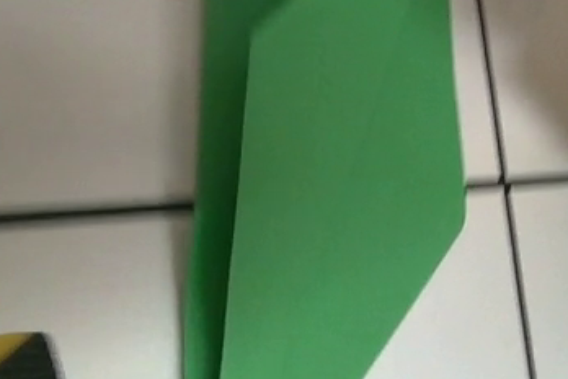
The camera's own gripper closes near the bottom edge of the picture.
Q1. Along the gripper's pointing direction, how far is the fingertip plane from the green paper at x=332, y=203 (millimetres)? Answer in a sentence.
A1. Moving straight along its axis, the tool tip reaches the level of the green paper after 88 mm.

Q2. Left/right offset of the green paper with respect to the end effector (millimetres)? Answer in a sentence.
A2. The left/right displacement of the green paper relative to the tool tip is 4 mm right.

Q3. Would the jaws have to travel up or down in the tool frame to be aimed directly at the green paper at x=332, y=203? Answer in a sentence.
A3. To aim directly at the green paper at x=332, y=203, the end effector must shift, in its own frame, down.

